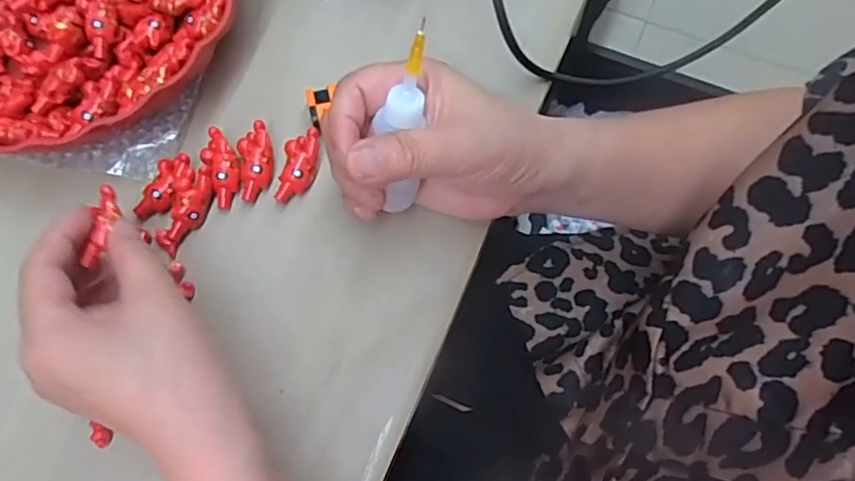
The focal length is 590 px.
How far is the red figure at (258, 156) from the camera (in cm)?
32.2
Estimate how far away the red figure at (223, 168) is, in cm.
32.2
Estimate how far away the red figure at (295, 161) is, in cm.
32.4
